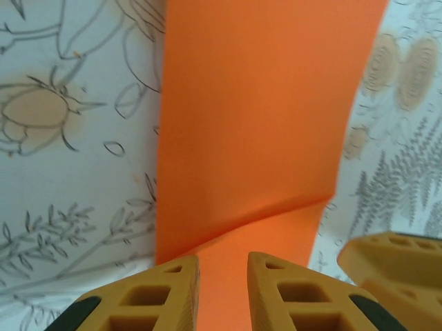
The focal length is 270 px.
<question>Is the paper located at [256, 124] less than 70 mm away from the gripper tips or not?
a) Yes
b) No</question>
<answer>a)</answer>
